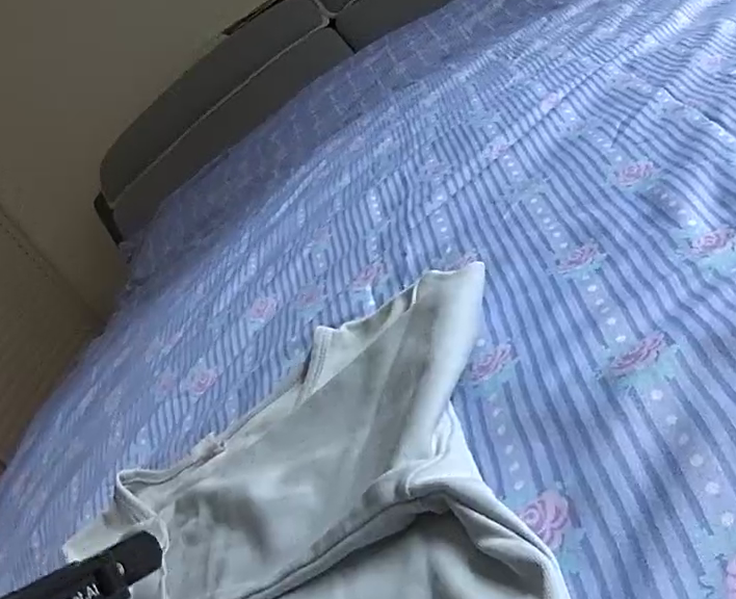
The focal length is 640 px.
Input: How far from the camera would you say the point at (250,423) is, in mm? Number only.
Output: 345
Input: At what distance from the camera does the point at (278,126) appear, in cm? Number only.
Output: 148.7
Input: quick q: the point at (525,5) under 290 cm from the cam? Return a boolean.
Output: True
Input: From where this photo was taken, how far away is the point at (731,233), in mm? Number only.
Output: 225
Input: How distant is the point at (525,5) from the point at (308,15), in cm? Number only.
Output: 81.6
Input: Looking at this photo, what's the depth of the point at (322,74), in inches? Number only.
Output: 69.5
